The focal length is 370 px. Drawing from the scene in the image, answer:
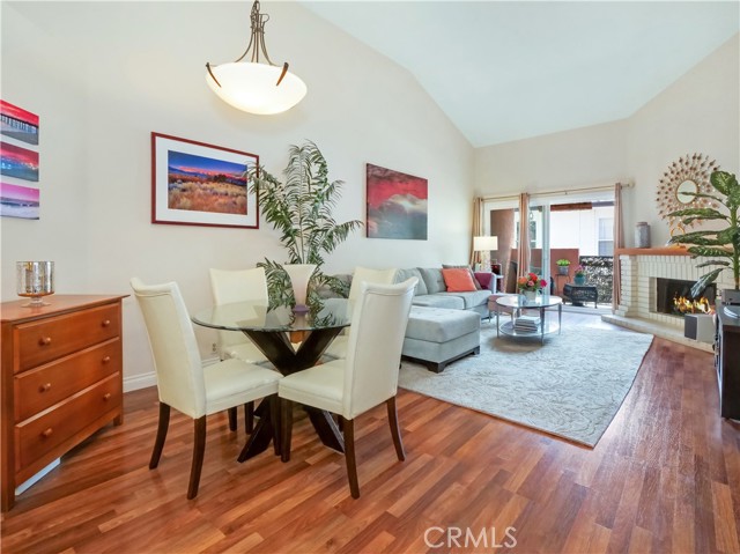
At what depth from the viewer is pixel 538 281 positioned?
4578mm

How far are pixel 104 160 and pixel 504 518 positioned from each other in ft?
11.3

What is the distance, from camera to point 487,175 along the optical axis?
7.46 m

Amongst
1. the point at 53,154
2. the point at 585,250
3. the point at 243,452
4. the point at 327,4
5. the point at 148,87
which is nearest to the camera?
the point at 243,452

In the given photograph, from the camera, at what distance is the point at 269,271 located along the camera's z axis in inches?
148

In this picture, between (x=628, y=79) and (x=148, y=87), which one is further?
(x=628, y=79)

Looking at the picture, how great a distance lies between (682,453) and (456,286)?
382 cm

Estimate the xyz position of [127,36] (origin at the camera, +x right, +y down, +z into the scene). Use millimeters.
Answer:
(-1891, -1878, 2896)

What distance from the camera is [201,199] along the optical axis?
134 inches

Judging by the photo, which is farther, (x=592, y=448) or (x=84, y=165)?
(x=84, y=165)

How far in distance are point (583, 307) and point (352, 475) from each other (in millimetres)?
7045

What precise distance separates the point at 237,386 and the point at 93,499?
2.50ft

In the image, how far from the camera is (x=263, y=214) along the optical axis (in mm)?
3850

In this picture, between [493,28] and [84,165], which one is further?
[493,28]

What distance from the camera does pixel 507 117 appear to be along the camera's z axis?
256 inches

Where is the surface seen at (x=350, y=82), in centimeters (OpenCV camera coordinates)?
(-24, -249, 475)

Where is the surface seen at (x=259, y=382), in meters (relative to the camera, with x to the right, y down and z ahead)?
(-0.58, 0.55, 1.94)

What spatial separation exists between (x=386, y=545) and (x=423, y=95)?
6.21 metres

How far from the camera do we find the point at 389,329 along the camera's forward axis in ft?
5.99

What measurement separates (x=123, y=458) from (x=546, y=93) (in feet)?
22.0

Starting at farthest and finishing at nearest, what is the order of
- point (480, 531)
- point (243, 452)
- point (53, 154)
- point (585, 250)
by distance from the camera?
1. point (585, 250)
2. point (53, 154)
3. point (243, 452)
4. point (480, 531)

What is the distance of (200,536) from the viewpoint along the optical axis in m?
1.46

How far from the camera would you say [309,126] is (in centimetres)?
429
